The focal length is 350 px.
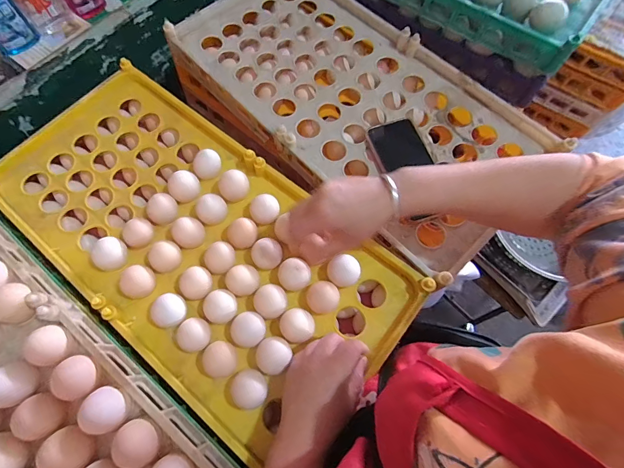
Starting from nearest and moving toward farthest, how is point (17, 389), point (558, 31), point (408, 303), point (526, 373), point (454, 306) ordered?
point (526, 373), point (17, 389), point (408, 303), point (558, 31), point (454, 306)

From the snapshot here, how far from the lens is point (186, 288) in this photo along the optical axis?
43.2cm

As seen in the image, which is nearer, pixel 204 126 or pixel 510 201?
pixel 510 201

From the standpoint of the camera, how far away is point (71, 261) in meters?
0.45

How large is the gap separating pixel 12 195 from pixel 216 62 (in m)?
0.37

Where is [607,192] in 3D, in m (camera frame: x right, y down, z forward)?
(0.248, -0.036, 0.314)

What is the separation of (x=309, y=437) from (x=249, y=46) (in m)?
0.60

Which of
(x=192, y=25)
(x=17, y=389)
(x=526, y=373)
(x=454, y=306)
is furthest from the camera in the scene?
(x=454, y=306)

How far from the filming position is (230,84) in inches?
21.28

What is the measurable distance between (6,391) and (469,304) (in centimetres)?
138.6

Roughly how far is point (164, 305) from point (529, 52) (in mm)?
633

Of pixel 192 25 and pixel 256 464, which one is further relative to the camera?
pixel 192 25

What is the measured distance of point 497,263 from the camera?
0.93 m

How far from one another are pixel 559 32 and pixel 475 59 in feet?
0.38

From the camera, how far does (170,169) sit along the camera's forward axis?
1.763 ft

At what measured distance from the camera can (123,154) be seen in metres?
0.53

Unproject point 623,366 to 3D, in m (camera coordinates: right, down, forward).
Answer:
(0.162, 0.069, 0.197)

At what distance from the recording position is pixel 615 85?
786 mm

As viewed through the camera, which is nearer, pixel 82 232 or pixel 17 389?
pixel 17 389

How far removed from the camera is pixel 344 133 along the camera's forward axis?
545mm

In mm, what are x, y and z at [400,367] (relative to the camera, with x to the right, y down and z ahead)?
(98, 150, 407)

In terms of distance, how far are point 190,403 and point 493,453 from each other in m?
0.30

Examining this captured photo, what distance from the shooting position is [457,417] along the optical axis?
237 millimetres
